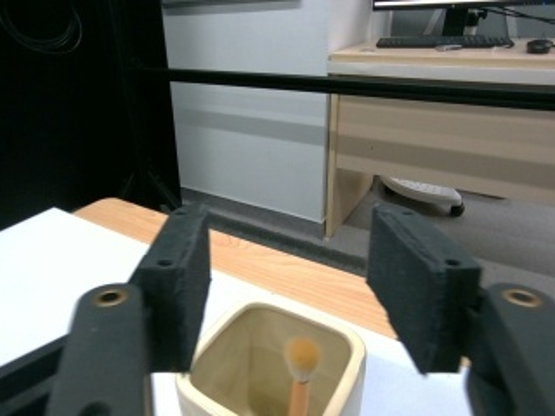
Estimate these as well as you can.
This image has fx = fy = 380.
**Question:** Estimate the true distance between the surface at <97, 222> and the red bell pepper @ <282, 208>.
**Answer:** I'd need a view that shows the red bell pepper, and this one doesn't.

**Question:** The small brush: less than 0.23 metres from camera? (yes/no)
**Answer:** Yes

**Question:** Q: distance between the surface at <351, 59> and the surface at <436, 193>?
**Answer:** 0.785 metres

